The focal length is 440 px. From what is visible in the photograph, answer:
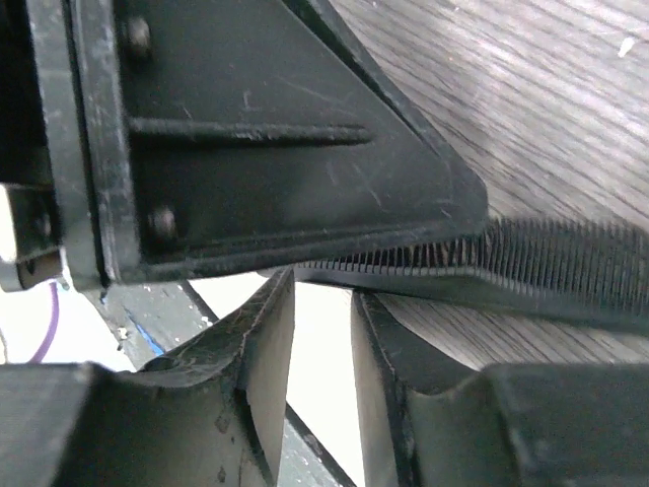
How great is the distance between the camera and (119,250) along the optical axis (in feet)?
0.204

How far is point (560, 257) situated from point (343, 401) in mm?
102

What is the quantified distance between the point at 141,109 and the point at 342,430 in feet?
0.492

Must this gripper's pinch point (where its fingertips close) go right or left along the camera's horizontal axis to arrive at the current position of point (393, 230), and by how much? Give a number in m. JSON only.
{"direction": "right", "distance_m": 0.017}

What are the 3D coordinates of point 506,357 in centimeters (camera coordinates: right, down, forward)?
(5.1, 3.2, 12.3)

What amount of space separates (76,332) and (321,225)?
349mm

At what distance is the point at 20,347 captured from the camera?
1.727 ft

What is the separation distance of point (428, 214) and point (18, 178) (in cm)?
7.4

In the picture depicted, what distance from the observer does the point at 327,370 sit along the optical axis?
0.174 meters

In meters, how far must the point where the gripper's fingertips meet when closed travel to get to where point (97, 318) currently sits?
0.241

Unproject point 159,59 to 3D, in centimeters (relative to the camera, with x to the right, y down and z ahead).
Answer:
(-2.7, -3.0, 7.1)

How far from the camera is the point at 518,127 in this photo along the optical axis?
106 mm

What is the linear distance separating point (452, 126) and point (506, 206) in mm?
25

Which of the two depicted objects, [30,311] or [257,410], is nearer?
[257,410]

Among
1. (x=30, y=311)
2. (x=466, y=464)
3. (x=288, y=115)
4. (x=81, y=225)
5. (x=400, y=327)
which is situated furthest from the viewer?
(x=30, y=311)

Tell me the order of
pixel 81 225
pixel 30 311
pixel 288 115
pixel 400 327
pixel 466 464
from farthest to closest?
pixel 30 311
pixel 400 327
pixel 288 115
pixel 81 225
pixel 466 464

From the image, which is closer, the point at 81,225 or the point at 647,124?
the point at 81,225

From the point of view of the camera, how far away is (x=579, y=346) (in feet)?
0.357

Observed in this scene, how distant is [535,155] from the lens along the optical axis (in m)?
0.105

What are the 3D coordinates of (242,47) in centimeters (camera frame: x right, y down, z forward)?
(-1.4, -3.5, 7.8)

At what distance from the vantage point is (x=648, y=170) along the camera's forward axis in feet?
0.300

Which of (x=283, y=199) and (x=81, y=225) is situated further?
(x=283, y=199)

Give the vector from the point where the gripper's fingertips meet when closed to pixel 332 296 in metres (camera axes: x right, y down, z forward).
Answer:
(0.006, 0.002, 0.013)

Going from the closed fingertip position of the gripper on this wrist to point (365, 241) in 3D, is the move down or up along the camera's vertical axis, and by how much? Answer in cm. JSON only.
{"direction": "up", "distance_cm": 1.8}

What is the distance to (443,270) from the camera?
127mm

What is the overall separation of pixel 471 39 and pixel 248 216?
0.074 metres

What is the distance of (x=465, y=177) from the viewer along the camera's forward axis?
101 millimetres
